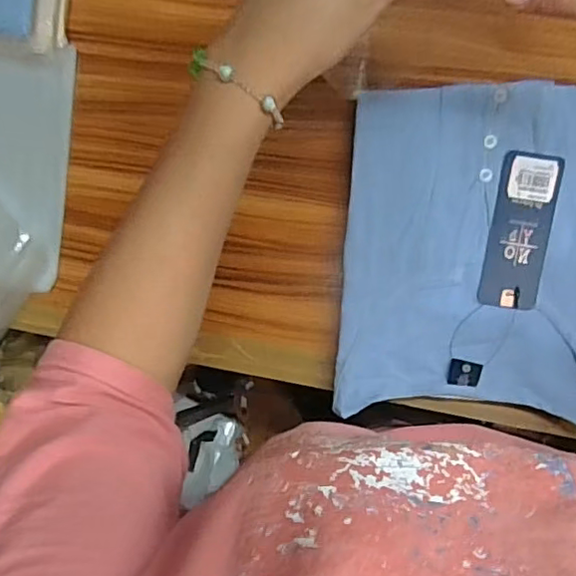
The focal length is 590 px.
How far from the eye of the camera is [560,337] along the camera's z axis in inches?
18.70

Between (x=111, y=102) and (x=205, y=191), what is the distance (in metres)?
0.331

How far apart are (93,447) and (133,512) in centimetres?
3.7

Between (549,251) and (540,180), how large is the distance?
0.056 meters

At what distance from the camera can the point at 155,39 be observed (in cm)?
61.4

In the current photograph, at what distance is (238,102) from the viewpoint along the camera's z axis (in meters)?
0.317

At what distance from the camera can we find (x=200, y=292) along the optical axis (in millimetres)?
345

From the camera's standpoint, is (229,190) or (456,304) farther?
(456,304)

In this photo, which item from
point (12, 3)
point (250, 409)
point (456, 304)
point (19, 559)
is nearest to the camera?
point (19, 559)

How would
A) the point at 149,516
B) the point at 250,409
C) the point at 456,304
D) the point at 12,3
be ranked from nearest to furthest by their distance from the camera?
the point at 149,516 → the point at 456,304 → the point at 12,3 → the point at 250,409

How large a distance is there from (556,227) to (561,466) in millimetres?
275

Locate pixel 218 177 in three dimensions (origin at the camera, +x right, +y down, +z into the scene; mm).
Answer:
(-37, -54, 325)

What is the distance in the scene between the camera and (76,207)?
590mm

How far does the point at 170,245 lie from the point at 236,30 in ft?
0.368

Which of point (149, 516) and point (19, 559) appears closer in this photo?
point (19, 559)

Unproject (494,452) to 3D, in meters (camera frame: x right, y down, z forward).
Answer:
(0.099, 0.081, 0.275)

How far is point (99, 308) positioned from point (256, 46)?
0.507ft

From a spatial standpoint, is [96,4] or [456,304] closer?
[456,304]

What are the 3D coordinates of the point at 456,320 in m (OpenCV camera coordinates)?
(0.139, 0.032, 0.491)

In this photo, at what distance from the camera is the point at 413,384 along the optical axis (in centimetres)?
49.2

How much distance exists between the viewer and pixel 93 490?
257mm

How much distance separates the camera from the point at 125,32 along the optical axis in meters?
0.611

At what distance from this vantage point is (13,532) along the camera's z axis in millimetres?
234
